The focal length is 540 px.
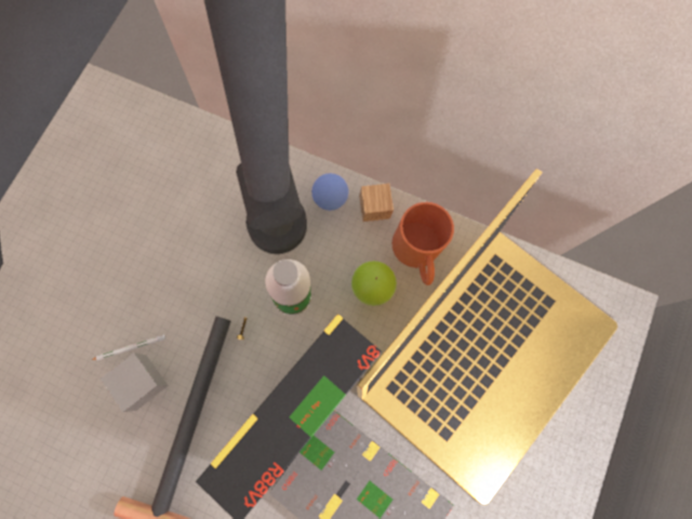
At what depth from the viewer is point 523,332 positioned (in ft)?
2.620

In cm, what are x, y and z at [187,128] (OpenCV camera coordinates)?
(-26.0, -21.6, 86.4)

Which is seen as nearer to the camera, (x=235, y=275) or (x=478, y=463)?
(x=478, y=463)

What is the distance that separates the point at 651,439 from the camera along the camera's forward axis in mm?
774

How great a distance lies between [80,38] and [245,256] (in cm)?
56.8

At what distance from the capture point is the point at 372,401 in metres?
0.765

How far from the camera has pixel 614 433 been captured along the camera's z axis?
78.4 centimetres

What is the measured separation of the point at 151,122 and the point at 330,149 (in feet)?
1.847

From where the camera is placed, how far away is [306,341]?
0.792m

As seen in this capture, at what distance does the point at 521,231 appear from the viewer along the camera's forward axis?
4.425 ft

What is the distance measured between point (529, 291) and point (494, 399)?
0.551 ft

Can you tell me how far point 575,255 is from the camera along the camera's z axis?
5.864 ft

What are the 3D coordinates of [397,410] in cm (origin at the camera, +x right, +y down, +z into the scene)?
(7.2, 21.4, 76.4)

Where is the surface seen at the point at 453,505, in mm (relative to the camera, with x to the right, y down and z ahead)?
(143, 328, 723)

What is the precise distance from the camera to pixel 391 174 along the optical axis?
1341 mm

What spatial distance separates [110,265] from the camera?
0.804m

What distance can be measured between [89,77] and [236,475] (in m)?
0.725

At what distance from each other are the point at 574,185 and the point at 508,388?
1.567 ft

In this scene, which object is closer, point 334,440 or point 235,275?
point 334,440

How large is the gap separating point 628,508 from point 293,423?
0.543m
